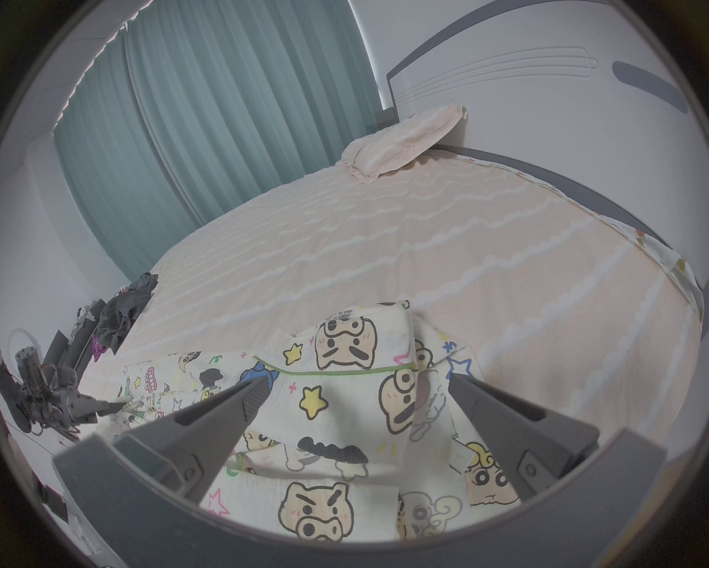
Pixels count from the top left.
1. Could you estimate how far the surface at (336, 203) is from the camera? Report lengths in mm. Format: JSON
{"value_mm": 455}
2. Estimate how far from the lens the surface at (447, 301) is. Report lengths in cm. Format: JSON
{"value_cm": 17.1}
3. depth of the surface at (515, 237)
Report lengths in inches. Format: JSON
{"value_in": 7.8}
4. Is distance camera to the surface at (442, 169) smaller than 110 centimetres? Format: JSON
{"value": true}
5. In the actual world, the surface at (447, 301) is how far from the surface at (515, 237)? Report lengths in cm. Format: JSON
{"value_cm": 14.5}
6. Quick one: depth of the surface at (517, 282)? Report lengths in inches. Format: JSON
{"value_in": 6.2}
